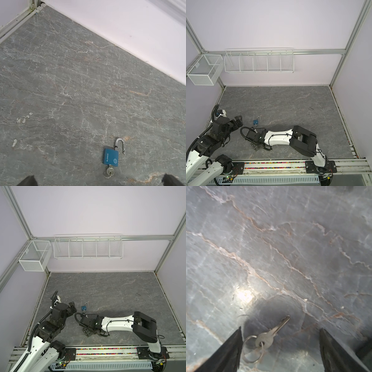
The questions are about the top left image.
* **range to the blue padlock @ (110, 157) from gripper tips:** 22.5 cm
